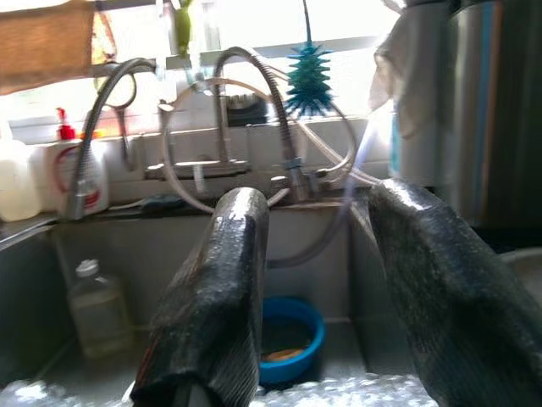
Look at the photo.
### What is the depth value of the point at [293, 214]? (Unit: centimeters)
About 57.1 centimeters.

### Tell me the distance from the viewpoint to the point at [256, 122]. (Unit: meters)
0.597 meters from the camera.

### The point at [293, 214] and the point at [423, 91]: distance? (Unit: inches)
Around 10.5 inches, point to point.

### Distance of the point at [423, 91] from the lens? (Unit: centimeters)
Its depth is about 42.0 centimeters.

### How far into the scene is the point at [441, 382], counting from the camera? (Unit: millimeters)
I'd say 61 millimeters.

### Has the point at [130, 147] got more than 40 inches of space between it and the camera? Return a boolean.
False

